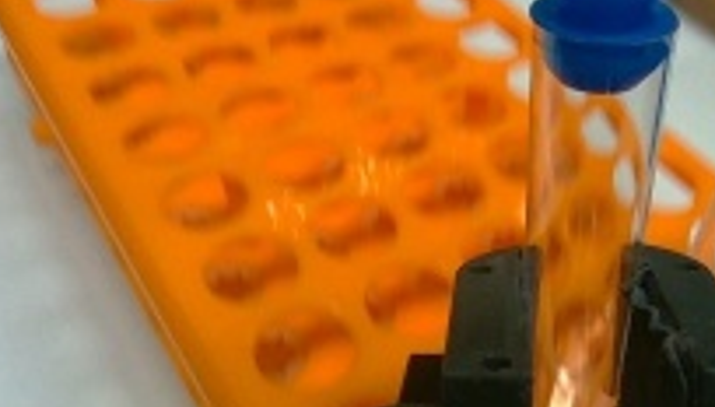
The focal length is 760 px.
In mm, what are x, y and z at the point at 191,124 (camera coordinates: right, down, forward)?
(-37, -17, 189)

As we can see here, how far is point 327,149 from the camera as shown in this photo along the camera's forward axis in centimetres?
18.1

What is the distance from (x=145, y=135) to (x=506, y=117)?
0.084 metres

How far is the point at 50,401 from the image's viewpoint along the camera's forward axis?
19.1cm

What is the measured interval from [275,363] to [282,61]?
9.2 cm

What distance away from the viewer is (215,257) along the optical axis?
0.517 feet

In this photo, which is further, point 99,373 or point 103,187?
point 99,373

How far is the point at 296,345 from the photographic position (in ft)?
0.468

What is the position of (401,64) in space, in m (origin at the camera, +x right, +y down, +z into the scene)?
(0.013, -0.036, 0.208)

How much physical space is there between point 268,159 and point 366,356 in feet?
0.194

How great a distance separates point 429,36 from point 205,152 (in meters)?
0.071

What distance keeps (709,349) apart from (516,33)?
15.6 centimetres

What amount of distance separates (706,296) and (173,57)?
0.515 feet

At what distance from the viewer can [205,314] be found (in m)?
0.146

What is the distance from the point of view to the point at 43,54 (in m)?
0.208

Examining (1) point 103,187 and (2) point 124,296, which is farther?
(2) point 124,296

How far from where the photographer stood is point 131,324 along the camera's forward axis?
207mm

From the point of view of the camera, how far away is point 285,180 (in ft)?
0.574

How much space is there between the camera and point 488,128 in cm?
18.6

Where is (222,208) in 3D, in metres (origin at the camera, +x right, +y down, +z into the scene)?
(-0.027, 0.002, 0.170)
